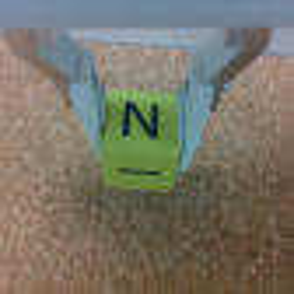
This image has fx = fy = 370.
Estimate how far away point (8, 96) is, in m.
0.272
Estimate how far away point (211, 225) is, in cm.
20.5
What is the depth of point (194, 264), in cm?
19.3
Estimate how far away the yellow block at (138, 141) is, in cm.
17.2
